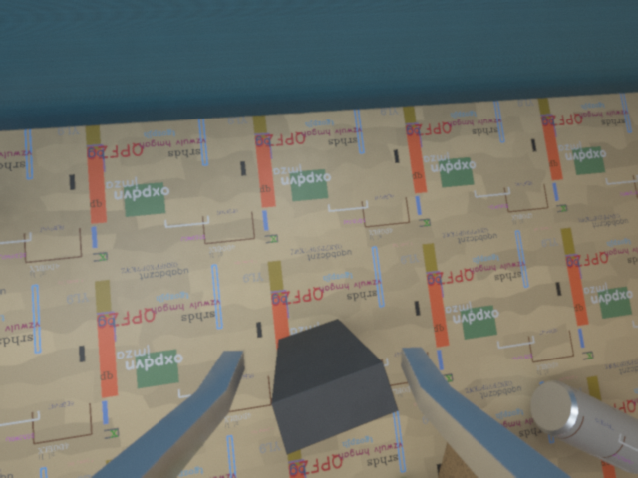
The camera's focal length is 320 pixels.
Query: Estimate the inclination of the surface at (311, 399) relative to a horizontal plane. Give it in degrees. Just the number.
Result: 0
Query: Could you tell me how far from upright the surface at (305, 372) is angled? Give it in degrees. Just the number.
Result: 0
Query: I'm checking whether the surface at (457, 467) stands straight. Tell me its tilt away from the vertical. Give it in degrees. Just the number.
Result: 0
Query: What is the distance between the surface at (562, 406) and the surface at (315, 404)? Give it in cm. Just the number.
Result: 35.4
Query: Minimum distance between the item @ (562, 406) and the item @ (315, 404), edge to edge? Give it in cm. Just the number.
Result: 26.0
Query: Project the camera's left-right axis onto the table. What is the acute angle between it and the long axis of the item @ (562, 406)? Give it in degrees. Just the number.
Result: 26
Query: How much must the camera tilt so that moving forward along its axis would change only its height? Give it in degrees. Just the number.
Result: 8
